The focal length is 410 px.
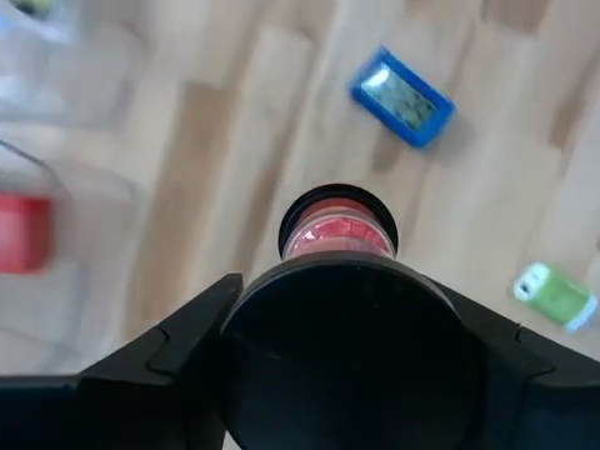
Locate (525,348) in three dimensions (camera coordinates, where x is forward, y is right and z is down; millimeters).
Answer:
(68, 37, 20)

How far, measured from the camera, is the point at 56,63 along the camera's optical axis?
0.289m

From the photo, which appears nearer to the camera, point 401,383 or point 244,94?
point 401,383

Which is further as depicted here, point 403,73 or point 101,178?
point 101,178

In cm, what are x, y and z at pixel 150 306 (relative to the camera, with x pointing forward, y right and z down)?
(30.1, -11.3, 6.2)

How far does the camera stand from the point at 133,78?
28.7 cm

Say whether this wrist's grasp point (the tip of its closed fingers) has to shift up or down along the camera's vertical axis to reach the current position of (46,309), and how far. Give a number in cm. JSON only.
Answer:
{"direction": "down", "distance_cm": 4.6}

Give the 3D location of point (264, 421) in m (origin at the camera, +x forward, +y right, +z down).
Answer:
(0.070, -0.006, 0.034)

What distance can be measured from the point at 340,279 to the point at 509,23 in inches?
11.13

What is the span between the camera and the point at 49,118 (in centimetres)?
29.2

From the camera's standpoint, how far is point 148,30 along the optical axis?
28.4 cm

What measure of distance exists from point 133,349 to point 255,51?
0.258 m

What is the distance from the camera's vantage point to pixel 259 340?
0.068 m

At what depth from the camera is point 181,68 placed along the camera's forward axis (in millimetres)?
285

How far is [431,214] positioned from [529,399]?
23.4 centimetres

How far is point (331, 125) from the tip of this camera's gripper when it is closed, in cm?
19.6

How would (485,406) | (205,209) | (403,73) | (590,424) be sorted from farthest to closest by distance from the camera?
(205,209)
(403,73)
(485,406)
(590,424)

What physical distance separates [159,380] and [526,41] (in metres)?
0.309

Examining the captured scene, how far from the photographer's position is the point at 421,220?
28.5 cm

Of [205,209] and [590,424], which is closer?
[590,424]

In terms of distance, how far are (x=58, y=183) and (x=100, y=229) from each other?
4.8cm

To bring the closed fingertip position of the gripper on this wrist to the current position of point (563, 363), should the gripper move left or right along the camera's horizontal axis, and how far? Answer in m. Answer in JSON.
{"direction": "right", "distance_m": 0.035}

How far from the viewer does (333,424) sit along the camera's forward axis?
0.069 metres

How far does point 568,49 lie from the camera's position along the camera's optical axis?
0.271 meters

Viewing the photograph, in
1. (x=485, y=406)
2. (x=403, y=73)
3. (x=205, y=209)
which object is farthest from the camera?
(x=205, y=209)

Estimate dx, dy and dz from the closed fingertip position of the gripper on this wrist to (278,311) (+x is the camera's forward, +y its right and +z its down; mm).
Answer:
(-42, -9, -5)

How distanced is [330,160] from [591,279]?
197mm
